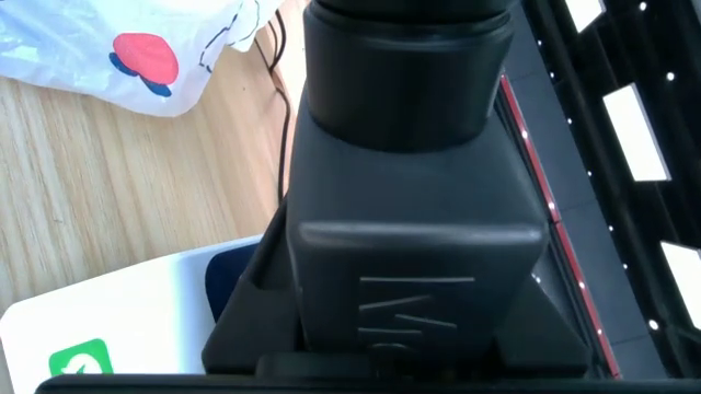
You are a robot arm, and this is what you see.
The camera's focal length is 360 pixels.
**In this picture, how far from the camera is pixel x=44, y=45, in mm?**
127 mm

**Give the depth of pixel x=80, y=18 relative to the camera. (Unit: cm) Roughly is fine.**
13 cm

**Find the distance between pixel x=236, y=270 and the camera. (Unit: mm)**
119 mm

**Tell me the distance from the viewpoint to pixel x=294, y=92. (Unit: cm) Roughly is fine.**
53 cm

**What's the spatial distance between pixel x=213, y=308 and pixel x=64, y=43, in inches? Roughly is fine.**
5 in

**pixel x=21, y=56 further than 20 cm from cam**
no

